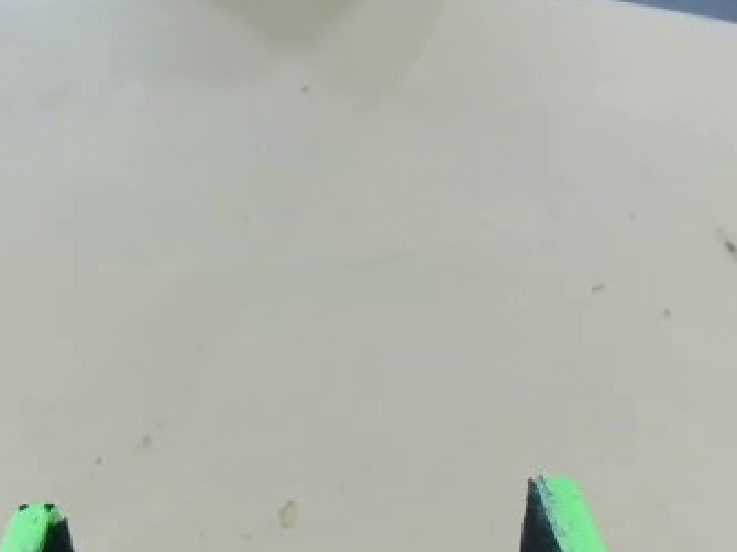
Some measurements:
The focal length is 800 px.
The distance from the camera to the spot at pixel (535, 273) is 35.3 centimetres.
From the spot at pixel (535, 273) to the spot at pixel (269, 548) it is 16.7 centimetres.
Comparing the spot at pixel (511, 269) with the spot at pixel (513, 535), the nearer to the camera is the spot at pixel (513, 535).
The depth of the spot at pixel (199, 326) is 37.5 centimetres.
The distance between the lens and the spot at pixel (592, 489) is 30.5 centimetres.
